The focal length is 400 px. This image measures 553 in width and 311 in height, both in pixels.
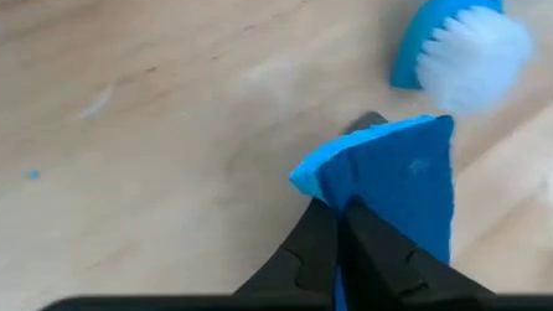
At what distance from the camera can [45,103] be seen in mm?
116

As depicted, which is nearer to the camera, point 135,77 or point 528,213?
point 135,77

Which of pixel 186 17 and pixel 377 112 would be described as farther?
pixel 377 112

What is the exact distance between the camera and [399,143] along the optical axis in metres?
0.111

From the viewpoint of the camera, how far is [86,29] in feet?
0.378

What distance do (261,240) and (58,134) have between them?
80mm

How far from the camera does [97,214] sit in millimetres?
130

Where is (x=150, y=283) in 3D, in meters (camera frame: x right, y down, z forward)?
(-0.044, 0.045, 0.143)

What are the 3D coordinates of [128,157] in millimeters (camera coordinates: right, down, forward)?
(-46, 1, 129)

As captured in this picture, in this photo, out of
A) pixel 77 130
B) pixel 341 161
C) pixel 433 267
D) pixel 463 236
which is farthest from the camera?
pixel 463 236

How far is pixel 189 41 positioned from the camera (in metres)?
0.128

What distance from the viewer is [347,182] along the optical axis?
0.102 m

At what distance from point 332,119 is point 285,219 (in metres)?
0.044

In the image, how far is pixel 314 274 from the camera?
6.4 centimetres

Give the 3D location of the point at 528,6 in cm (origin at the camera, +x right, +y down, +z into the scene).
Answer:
(12.8, -7.6, 19.3)

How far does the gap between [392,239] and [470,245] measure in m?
0.174

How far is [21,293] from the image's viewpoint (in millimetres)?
126

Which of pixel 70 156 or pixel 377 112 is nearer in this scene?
pixel 70 156

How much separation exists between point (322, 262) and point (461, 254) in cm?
18.4

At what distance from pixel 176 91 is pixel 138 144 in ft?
0.068

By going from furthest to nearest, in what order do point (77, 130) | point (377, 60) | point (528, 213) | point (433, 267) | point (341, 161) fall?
point (528, 213), point (377, 60), point (77, 130), point (341, 161), point (433, 267)

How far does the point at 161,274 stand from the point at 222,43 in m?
0.083

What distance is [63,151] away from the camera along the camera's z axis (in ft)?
0.396
